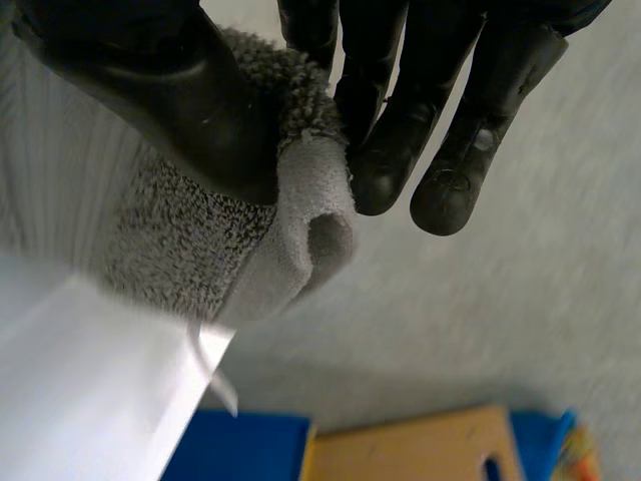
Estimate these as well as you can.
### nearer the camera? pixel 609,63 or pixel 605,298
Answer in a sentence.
The nearer to the camera, of pixel 609,63 and pixel 605,298, is pixel 609,63.

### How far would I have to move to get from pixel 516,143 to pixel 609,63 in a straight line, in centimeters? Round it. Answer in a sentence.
The distance of pixel 516,143 from pixel 609,63 is about 14 centimeters.

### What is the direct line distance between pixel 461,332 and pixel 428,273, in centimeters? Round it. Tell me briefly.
Straight-line distance, pixel 461,332 to pixel 428,273: 14 centimeters.

